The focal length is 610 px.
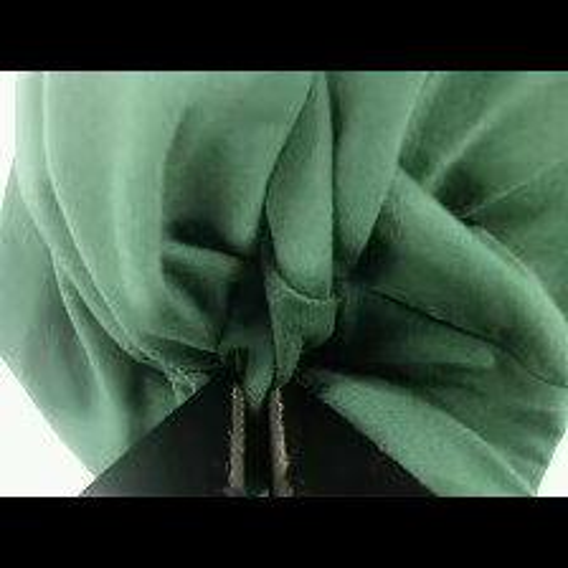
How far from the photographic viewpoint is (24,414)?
0.635 feet

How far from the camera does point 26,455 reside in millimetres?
194
